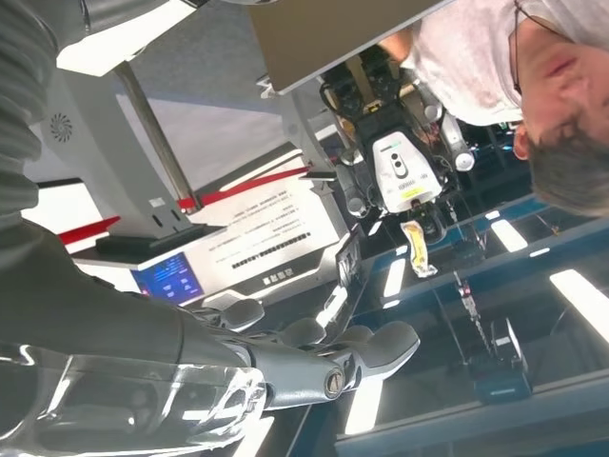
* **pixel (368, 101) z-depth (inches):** 79.3
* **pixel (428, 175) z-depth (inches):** 76.0
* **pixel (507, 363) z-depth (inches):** 80.3
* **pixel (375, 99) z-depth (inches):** 79.2
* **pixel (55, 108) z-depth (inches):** 47.7
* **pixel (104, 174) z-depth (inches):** 48.1
